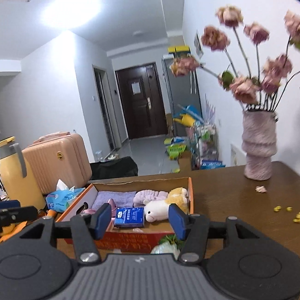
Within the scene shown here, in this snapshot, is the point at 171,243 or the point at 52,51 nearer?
the point at 171,243

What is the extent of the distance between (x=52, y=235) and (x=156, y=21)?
3.822 m

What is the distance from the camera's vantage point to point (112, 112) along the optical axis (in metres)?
4.147

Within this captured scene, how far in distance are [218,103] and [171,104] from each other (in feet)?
4.363

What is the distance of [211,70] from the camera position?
167.8cm

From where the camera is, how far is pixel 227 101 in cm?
139.2

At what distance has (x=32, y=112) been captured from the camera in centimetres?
277.2

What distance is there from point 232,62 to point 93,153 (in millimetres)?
2593

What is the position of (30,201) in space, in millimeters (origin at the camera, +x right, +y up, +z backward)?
(-442, -182, -502)

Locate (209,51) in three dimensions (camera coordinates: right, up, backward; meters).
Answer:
(0.644, 1.075, -1.556)

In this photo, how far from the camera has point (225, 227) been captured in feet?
0.254

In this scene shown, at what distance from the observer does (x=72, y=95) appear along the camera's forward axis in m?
2.620

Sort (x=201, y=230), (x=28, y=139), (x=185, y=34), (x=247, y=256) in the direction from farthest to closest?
(x=28, y=139), (x=185, y=34), (x=201, y=230), (x=247, y=256)

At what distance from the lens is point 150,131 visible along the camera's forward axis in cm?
490.6

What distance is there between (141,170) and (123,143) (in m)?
2.121

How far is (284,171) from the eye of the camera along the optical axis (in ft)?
1.712

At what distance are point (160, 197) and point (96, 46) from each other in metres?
4.233

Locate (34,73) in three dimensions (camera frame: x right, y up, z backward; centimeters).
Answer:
(-219.7, 155.9, -254.7)

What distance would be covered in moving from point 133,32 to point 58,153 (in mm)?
3751

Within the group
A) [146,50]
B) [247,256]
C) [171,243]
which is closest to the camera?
[247,256]

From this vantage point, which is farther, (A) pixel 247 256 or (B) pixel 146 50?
(B) pixel 146 50

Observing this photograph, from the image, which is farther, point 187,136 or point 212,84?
point 187,136

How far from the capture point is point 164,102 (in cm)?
462.9
